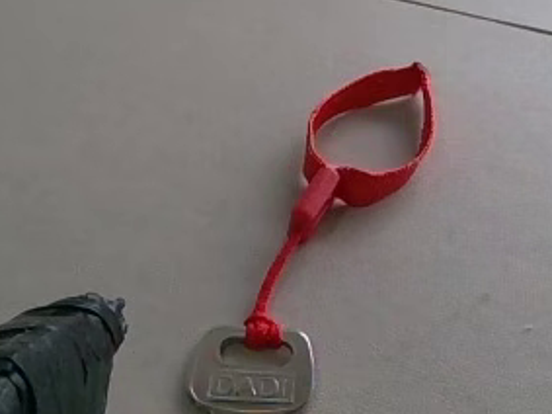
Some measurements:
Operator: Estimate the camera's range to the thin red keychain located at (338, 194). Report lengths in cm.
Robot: 22.3
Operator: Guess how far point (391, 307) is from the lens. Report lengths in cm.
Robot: 19.8
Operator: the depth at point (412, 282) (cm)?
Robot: 20.5
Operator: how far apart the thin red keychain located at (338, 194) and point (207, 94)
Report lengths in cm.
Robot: 6.7
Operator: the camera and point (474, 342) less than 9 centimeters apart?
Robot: No
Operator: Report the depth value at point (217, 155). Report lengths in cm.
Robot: 24.0
